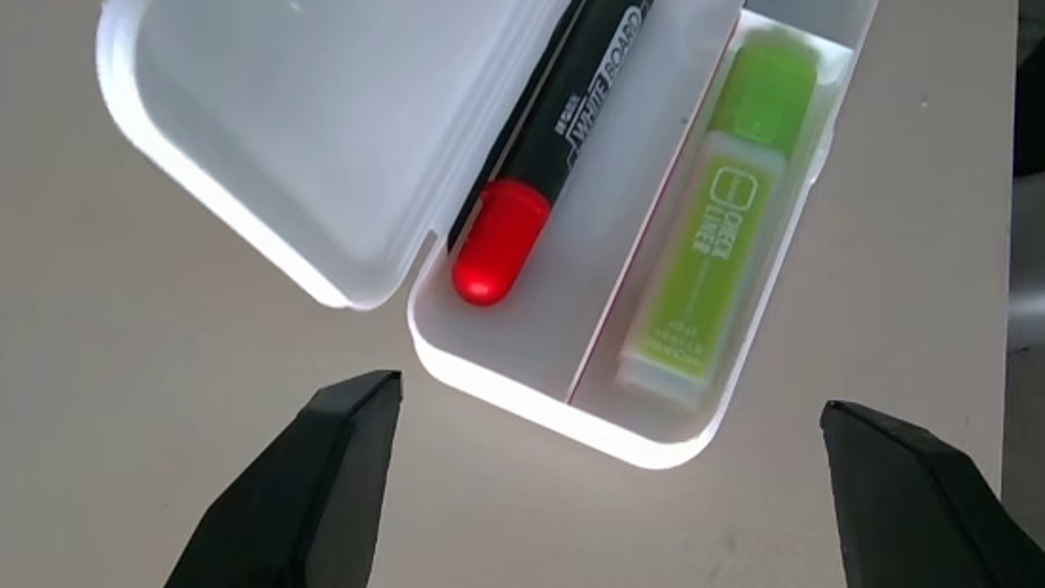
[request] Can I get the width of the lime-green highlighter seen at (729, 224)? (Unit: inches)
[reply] 1.1 inches
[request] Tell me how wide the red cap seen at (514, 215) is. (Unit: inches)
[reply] 0.6 inches
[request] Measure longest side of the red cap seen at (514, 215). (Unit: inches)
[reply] 1.4 inches
